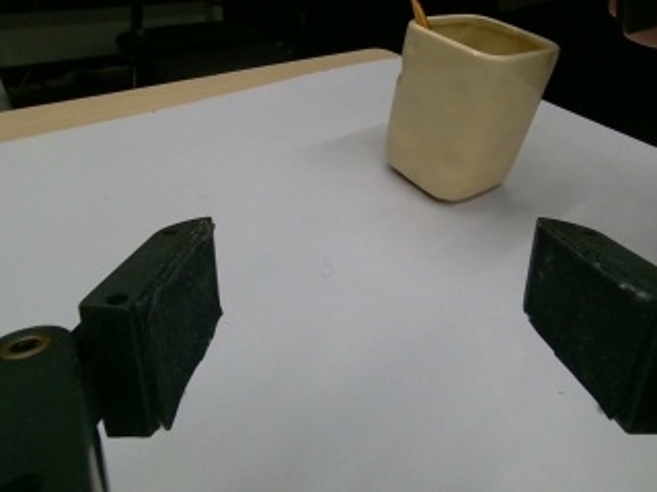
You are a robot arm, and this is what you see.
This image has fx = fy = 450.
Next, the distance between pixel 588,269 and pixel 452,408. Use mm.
~146 mm

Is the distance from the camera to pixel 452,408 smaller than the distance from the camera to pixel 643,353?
no

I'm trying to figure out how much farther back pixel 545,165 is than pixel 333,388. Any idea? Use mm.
~185 mm

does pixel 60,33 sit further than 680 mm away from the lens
yes

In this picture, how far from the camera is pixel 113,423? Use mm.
~74 mm

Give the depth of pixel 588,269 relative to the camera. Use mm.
~83 mm

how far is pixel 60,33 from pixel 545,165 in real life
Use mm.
~1569 mm

